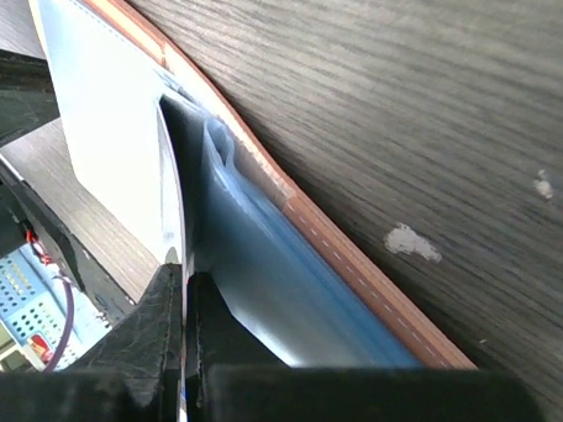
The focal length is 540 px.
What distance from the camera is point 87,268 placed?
0.374 m

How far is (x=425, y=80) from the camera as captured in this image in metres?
0.072

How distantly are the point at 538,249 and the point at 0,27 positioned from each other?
0.216 meters

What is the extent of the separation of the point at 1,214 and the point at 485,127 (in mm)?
432

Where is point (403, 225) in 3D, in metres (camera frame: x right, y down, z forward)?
(0.019, 0.002, 0.091)

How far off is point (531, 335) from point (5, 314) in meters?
0.817

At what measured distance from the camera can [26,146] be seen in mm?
307

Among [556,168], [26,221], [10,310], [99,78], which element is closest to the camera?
[556,168]

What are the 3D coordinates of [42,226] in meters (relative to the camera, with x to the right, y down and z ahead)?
(-0.183, 0.012, 0.387)

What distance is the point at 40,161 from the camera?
30.1 centimetres

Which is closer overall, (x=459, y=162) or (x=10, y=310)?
(x=459, y=162)

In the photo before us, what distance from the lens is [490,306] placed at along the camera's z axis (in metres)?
0.086

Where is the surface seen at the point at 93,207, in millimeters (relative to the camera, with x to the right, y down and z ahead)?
(-96, -2, 261)

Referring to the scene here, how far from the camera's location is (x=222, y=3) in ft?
0.302

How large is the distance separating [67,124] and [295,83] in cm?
11.5

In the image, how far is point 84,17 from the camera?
125 mm

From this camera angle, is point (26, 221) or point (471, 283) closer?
point (471, 283)

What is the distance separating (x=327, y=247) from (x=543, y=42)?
0.051 m

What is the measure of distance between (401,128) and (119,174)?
11.7 cm

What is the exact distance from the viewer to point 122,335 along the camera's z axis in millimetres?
89

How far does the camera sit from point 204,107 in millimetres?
111

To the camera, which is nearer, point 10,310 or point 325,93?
point 325,93

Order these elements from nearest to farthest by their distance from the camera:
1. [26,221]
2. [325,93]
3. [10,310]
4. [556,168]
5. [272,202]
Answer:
1. [556,168]
2. [325,93]
3. [272,202]
4. [26,221]
5. [10,310]
